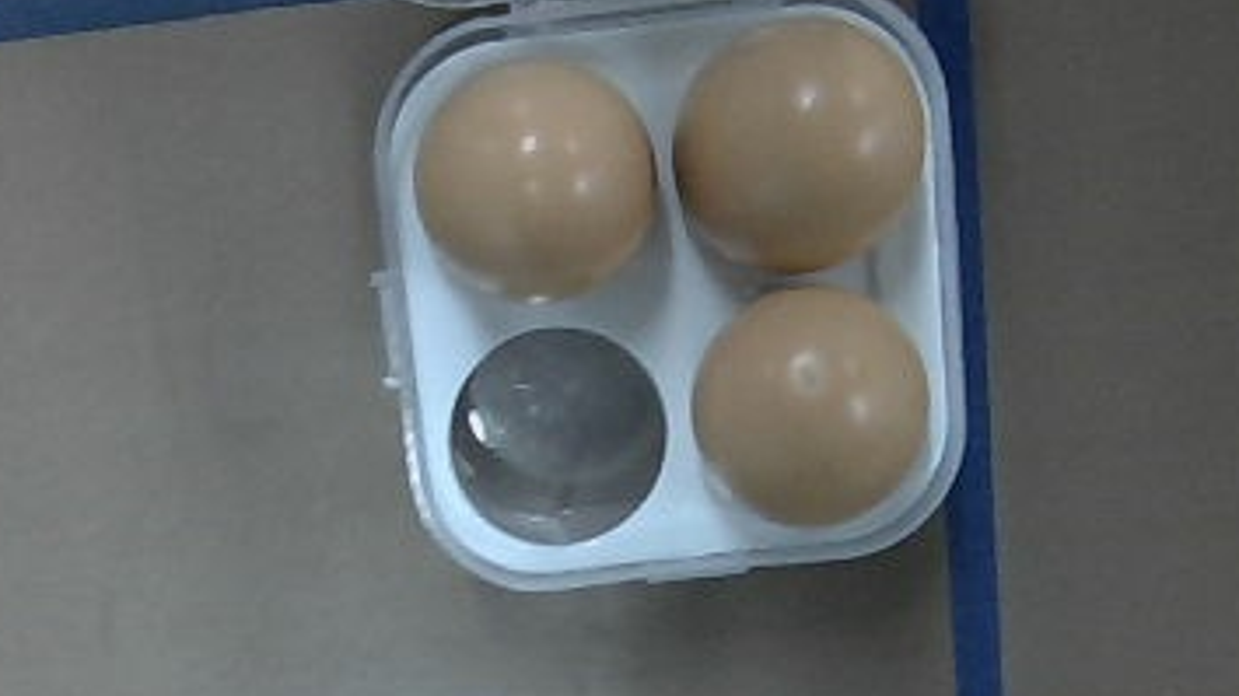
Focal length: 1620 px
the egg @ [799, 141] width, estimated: 1.6 inches
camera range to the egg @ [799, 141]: 10.2 inches
